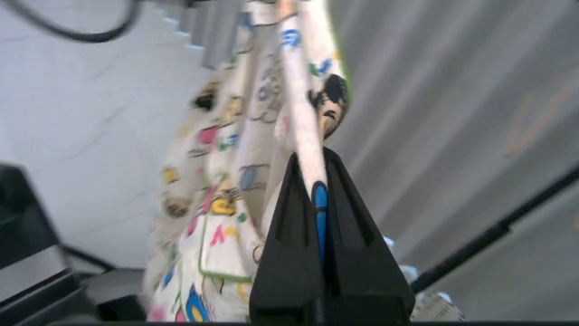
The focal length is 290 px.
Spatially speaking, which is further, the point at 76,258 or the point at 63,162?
the point at 63,162

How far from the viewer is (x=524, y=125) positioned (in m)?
0.993

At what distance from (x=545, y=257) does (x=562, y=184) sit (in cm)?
73.6

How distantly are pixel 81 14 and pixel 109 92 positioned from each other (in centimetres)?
85.8

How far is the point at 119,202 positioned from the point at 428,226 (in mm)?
1300

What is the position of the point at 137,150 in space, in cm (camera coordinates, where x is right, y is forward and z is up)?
(-68.4, 134.0, 5.5)

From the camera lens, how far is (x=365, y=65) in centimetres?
135.0

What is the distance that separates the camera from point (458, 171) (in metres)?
1.177

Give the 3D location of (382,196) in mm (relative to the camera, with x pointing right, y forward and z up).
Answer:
(476, 1459, -170)

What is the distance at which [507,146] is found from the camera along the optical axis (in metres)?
1.039

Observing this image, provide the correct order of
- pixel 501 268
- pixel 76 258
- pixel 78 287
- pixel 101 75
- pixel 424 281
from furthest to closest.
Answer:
pixel 101 75
pixel 501 268
pixel 76 258
pixel 424 281
pixel 78 287

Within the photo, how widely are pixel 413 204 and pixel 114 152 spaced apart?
1.362 meters

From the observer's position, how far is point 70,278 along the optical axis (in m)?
0.477

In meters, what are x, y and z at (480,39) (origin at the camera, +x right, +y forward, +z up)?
(0.688, 1.023, 0.437)

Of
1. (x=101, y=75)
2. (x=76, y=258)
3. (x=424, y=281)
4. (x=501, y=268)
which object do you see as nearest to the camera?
(x=424, y=281)

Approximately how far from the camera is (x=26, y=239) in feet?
1.576

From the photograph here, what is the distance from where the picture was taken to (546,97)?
936 mm

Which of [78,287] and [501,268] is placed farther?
[501,268]

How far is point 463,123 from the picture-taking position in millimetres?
1122

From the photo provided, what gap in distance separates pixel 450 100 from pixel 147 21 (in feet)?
7.352

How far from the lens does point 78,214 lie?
1.033 m

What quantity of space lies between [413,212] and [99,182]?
1.346 m

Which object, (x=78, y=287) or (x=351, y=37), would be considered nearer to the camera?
(x=78, y=287)
